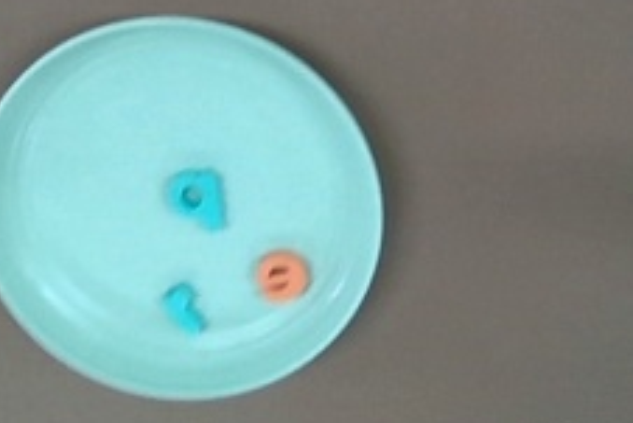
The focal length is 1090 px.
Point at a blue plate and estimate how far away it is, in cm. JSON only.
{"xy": [147, 116], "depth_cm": 52.7}
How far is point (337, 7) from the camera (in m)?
0.505
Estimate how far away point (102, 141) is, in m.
0.533
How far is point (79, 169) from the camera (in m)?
0.538
